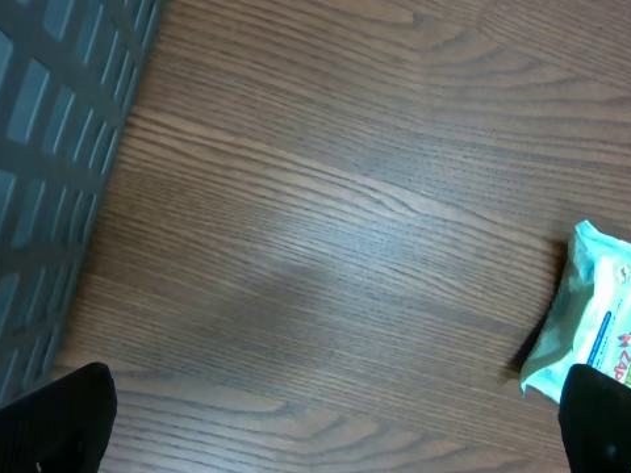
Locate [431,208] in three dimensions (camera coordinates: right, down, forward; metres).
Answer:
(0.082, -0.020, 0.297)

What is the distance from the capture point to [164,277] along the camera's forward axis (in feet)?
0.925

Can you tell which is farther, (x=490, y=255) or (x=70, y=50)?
(x=490, y=255)

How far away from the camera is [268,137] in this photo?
0.946ft

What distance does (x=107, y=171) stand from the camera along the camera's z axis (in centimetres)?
25.3

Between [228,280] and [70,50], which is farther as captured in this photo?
[228,280]

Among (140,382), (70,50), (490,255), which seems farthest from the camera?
(490,255)

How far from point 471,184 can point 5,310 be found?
0.274 metres

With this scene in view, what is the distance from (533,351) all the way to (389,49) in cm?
23.5

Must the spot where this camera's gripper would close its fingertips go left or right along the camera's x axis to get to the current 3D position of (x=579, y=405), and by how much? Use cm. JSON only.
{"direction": "right", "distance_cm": 4.8}

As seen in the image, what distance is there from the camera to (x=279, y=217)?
11.36 inches

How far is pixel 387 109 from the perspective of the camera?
295mm

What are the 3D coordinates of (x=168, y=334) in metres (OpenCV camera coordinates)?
(-0.096, 0.064, 0.282)

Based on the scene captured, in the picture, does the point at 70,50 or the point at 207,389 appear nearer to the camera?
the point at 70,50

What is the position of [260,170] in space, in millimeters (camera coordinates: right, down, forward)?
(-36, -44, 288)

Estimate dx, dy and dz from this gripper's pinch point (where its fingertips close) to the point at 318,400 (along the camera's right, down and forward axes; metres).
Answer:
(0.000, 0.077, 0.195)

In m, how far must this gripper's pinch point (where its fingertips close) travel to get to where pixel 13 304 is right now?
0.145

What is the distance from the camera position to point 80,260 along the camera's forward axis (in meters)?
0.252

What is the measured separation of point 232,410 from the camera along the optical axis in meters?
0.285

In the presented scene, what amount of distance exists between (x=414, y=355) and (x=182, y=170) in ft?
0.663

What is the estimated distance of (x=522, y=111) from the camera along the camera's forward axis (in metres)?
0.304

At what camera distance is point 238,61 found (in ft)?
0.942

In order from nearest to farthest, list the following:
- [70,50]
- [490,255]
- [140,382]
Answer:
[70,50] < [140,382] < [490,255]

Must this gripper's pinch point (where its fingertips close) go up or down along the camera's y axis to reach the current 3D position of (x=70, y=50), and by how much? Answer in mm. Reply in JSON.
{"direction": "up", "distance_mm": 102}

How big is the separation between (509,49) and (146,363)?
333 mm

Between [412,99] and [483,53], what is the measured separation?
6.4 cm

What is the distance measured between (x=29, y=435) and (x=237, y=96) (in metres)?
0.253
